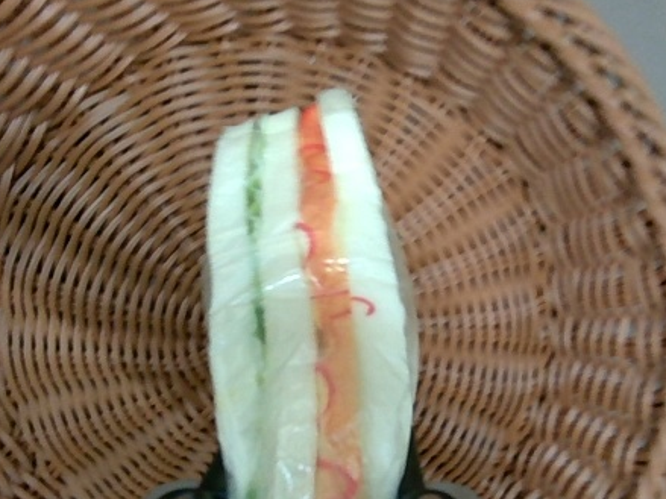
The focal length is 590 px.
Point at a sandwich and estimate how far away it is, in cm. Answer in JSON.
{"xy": [310, 396], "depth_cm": 12.9}
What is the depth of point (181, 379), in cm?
22.8
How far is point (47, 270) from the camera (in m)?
0.22
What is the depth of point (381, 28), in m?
0.20
